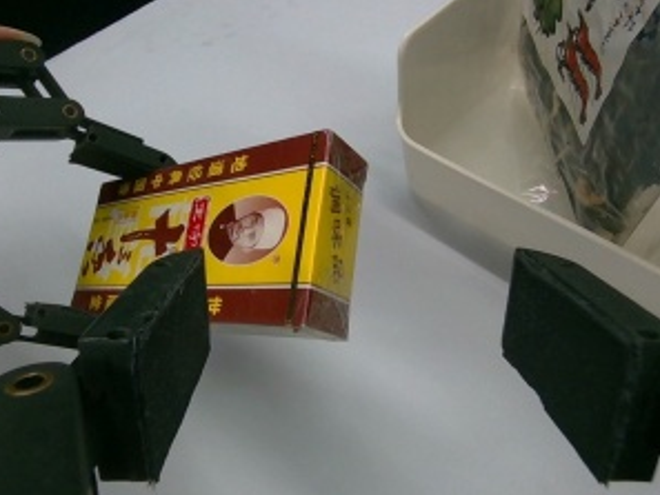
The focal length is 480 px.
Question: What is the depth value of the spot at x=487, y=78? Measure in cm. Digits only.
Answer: 32

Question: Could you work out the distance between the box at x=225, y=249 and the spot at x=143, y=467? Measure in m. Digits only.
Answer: 0.09

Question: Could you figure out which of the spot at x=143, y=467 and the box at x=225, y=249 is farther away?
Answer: box at x=225, y=249

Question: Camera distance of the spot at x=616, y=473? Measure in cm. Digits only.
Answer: 7

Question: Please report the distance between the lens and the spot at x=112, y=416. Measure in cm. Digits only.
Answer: 7

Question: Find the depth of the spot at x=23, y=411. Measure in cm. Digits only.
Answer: 6

